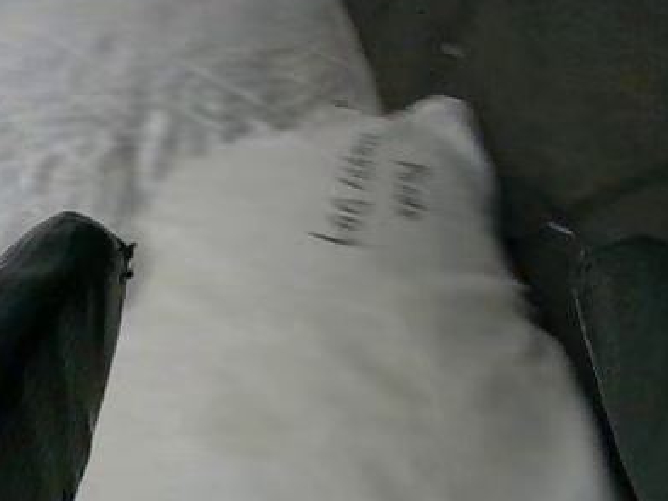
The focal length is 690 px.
lens-to-point (126, 488) distance	32.3 cm.
estimated depth of point (367, 303)	40.4 cm.
farther from camera (point (65, 70) vs point (381, 313))	Point (65, 70).
point (218, 270) z distance from camera	43.4 cm.
3D distance between point (218, 270) and point (458, 296)	14.8 cm.
point (633, 50) z-depth	40.0 cm.
point (458, 296) camera range	41.9 cm.
